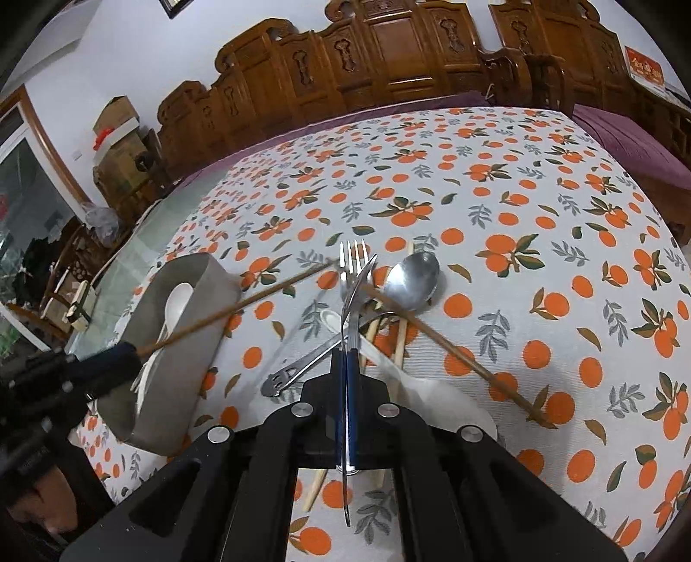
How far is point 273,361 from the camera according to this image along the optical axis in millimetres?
206

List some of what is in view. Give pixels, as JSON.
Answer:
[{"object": "fork", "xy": [352, 281]}]

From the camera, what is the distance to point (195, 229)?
17.92 inches

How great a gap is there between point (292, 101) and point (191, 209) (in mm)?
904

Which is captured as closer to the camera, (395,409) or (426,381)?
(395,409)

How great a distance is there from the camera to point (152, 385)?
164 mm

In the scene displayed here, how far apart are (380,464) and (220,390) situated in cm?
18.7

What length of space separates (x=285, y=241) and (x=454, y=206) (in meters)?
0.193

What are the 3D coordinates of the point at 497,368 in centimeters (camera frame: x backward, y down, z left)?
(-14.3, 4.9, -9.7)

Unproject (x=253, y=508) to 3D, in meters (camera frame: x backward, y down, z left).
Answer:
(-0.041, 0.048, 0.020)

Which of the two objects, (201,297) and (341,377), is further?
(201,297)

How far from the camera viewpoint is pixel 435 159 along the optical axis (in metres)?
0.314

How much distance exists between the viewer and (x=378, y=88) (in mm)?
911

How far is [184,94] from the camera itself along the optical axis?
1128 millimetres

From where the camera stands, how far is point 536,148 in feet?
0.873

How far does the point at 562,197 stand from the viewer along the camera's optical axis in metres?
0.201

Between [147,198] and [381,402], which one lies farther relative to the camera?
[147,198]

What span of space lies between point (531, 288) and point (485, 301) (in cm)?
4.1
